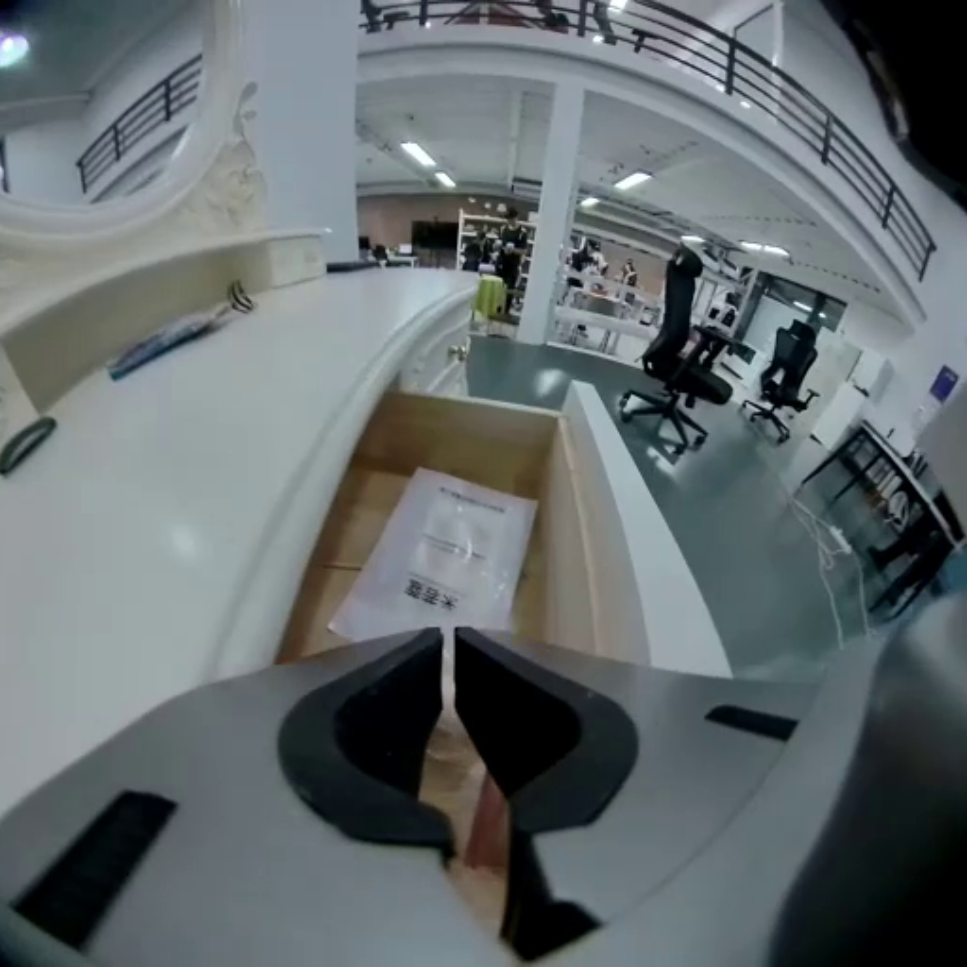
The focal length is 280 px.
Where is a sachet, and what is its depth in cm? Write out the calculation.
Pixel: (444, 554)
Edges: (372, 552), (515, 587)
Size in pixels = sqrt((515 - 372)**2 + (587 - 552)**2) = 147 px
Physical size ~ 10.8 cm
Distance from the camera = focal length * physical size / size in pixels = 280 * 10.8 / 147 = 20.6 cm
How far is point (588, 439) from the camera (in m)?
0.173
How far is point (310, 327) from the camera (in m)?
0.185
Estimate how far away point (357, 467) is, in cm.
27.4
